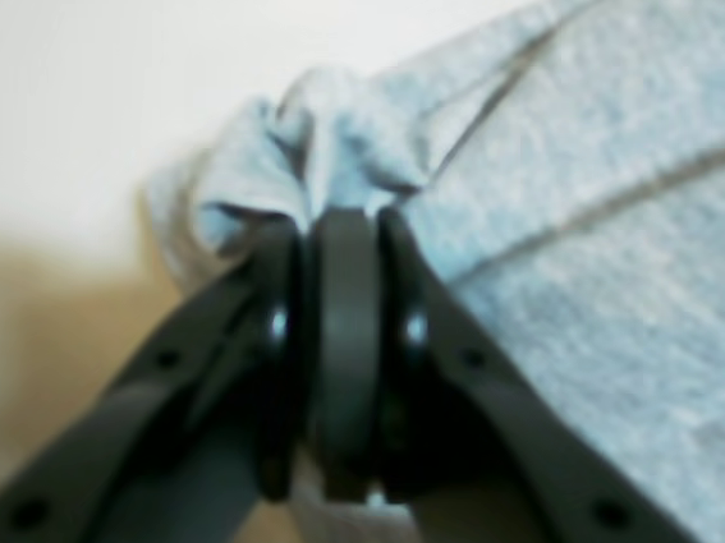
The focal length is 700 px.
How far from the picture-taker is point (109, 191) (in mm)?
162

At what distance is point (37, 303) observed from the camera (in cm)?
18.3

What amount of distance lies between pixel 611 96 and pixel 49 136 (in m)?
0.12

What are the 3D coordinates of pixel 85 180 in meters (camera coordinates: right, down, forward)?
(-0.067, -0.022, 0.164)

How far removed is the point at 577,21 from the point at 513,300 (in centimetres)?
5.0

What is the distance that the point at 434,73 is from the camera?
0.13 m

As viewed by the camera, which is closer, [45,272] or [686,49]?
[686,49]

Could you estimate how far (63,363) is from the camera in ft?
0.61

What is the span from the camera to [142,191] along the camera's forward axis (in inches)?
6.27

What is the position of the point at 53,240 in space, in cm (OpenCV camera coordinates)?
(-7.9, -0.8, 17.3)

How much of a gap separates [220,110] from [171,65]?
14mm

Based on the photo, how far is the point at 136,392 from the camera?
0.08m

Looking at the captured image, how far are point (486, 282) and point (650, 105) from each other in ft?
0.14

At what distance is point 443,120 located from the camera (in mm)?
127

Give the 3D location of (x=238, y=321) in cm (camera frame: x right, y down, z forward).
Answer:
(-1.7, 0.7, 9.3)

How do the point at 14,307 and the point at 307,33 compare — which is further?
the point at 14,307

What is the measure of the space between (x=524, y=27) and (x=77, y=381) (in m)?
0.14

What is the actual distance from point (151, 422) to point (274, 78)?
3.39 inches

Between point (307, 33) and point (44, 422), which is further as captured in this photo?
point (44, 422)

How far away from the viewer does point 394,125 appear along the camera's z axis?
5.03 inches

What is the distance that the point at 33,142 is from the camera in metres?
0.17
